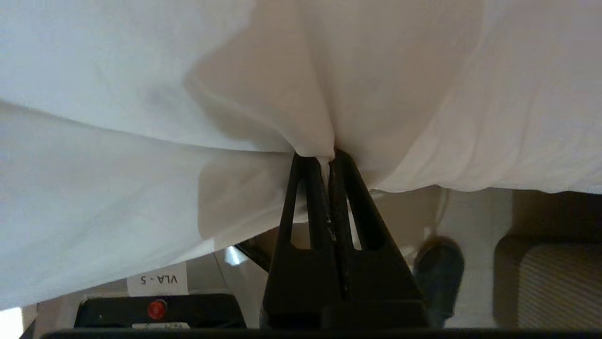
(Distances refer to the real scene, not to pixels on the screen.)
est. distance point 214,311 to point 197,307 - 3.1 centimetres
point 214,311 camera depth - 50.4 centimetres
range to point 197,307 - 50.8 centimetres
measured depth of point 184,320 - 50.2 centimetres
